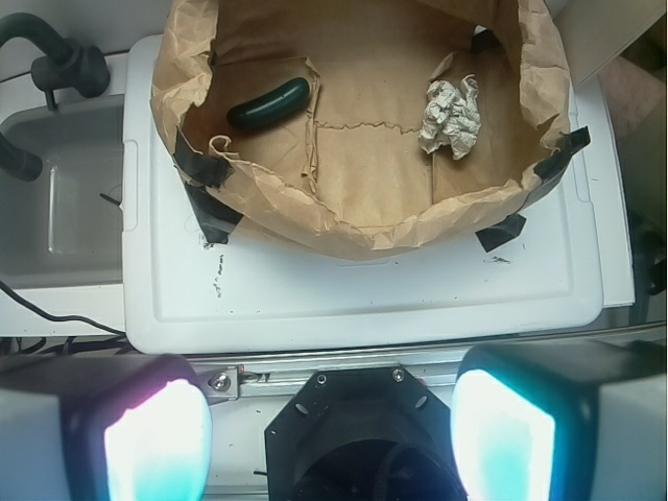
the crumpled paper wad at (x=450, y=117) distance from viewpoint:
26.2 centimeters.
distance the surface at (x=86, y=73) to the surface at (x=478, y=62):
35.3 centimeters.
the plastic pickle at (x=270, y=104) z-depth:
28.5 centimeters.
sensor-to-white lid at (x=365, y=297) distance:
28.6 centimeters.
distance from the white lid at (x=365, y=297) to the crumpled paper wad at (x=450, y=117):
15.8 centimeters.
